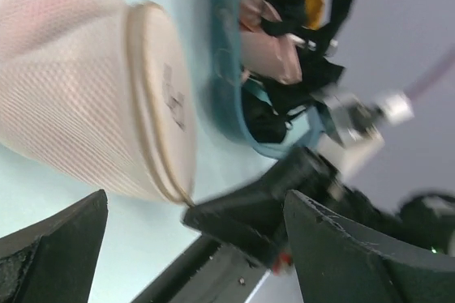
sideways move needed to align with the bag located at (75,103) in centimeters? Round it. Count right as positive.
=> -8
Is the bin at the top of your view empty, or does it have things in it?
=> It has several things in it.
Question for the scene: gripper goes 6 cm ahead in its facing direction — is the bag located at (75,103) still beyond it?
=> Yes.
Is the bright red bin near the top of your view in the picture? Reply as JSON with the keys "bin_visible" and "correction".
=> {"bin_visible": true, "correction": "The bin is blue-green, not bright red."}
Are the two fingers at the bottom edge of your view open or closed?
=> Your gripper is open, with a wide gap between its fingers.
